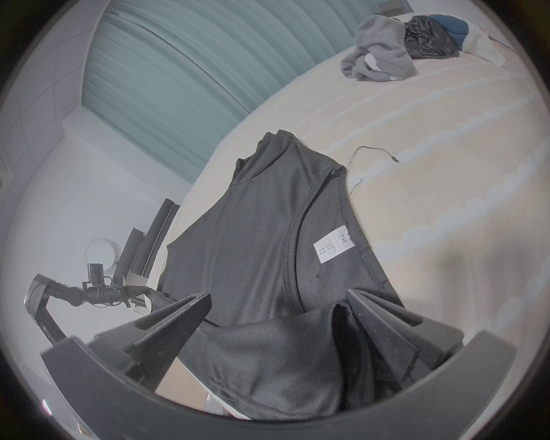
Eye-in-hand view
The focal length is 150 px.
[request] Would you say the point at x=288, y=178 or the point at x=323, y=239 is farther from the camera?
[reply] point at x=288, y=178
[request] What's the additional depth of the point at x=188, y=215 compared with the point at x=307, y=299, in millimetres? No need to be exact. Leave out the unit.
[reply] 480
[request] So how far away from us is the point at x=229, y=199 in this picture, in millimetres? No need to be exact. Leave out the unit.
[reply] 306
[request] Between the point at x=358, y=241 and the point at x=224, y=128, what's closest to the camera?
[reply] point at x=358, y=241
